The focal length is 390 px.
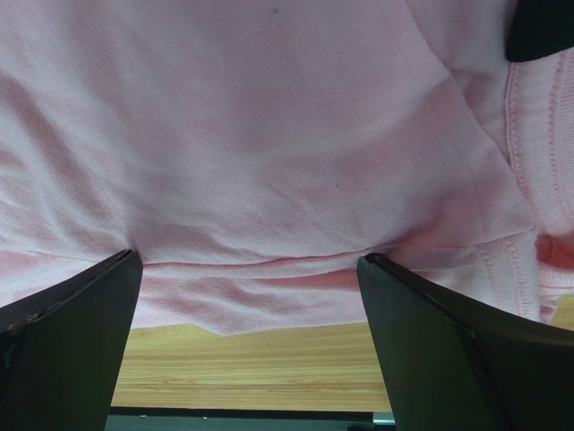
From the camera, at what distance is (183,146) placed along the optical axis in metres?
0.113

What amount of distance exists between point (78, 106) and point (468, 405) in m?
0.120

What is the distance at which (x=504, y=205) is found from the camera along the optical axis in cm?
12.3

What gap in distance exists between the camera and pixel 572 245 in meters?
0.134

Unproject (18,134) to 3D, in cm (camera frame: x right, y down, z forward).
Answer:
(-8.2, -2.4, 10.9)

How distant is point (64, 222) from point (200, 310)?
0.072 m

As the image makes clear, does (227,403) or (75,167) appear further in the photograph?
(227,403)

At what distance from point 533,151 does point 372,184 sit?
0.143 ft

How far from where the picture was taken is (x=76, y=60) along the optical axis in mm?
95

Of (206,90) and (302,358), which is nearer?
(206,90)

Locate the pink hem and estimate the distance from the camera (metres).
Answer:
[249,305], 0.172 metres

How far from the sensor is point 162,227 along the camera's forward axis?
0.447ft

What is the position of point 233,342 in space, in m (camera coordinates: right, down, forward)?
(-0.033, 0.076, 0.230)

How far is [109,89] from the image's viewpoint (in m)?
0.101

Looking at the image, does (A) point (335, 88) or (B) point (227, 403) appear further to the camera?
(B) point (227, 403)

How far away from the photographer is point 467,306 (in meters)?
0.094

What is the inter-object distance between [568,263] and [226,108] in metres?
0.123

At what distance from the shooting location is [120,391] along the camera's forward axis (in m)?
0.329
